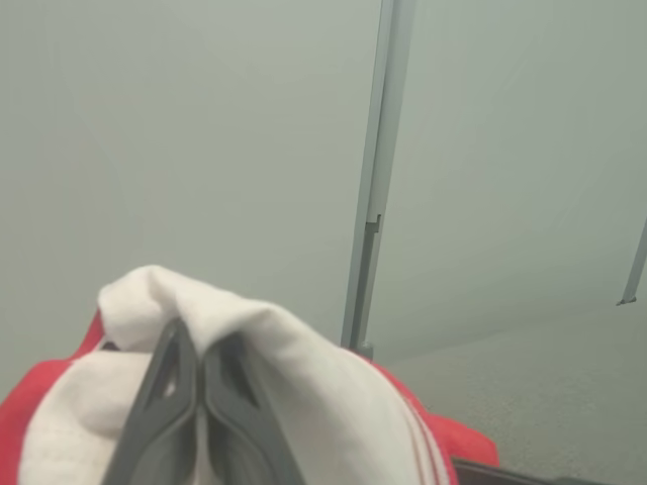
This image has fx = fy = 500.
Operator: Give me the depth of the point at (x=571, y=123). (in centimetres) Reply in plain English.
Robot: The depth is 126.9 centimetres.
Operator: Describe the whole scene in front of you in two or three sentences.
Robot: A bundle of white and red fabric is held at the bottom of the view by dark grey gripper fingers. Behind it are plain, pale grey-green panels with a narrow upright metal strip between them. A grey floor is visible at the lower right.
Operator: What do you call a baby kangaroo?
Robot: A joey
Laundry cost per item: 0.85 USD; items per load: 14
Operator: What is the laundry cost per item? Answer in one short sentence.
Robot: The laundry cost per item is 0.85 USD.
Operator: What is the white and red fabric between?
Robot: The white and red fabric is between your dark grey gripper fingers.
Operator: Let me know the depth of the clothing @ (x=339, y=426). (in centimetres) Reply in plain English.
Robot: About 8.7 centimetres.
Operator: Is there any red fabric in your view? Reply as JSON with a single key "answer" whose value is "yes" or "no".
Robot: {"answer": "yes"}
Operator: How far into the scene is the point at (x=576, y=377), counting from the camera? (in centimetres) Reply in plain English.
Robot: Looks like 67.6 centimetres.
